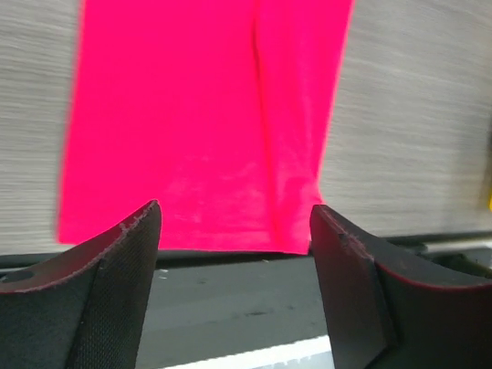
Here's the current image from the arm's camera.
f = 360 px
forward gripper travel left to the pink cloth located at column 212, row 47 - 19.1 cm
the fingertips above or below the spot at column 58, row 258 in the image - above
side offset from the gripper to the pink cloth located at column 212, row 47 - 2.4 cm left
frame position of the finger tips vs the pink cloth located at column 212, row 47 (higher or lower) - lower
